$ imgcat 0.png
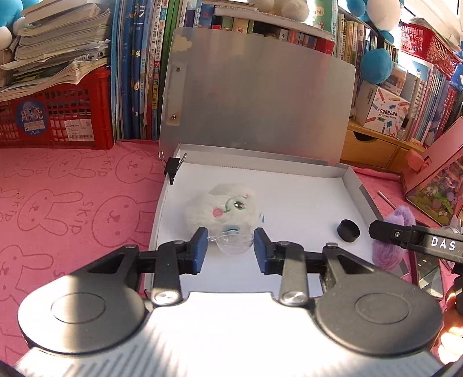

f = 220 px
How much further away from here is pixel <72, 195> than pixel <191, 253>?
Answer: Depth difference is 13.8 centimetres.
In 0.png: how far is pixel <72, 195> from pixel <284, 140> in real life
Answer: Roughly 34.4 centimetres.
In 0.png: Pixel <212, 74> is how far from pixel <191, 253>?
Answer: Around 28.5 centimetres.
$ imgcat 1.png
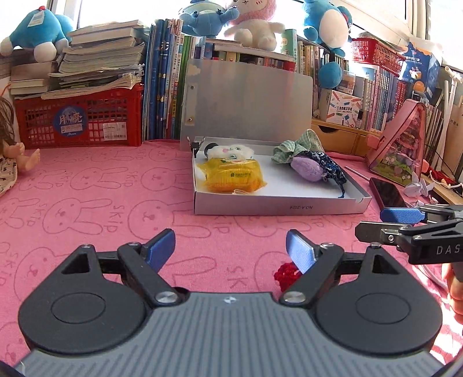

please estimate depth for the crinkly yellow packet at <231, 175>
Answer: I'd estimate 31.4 centimetres.
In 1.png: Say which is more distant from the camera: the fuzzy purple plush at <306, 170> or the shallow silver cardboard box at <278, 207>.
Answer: My answer is the fuzzy purple plush.
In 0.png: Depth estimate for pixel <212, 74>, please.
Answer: Roughly 30.6 centimetres.
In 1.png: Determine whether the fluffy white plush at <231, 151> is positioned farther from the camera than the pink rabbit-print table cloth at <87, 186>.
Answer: Yes
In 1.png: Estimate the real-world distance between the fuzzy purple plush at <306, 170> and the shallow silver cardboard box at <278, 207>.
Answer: Close to 12.6 centimetres.
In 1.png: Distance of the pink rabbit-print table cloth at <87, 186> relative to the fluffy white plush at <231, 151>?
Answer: Just about 26.1 centimetres.
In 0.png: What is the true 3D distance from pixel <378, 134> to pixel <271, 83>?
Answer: It's about 27.7 centimetres.
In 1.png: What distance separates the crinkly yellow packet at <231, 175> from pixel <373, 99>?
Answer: ~58.7 centimetres
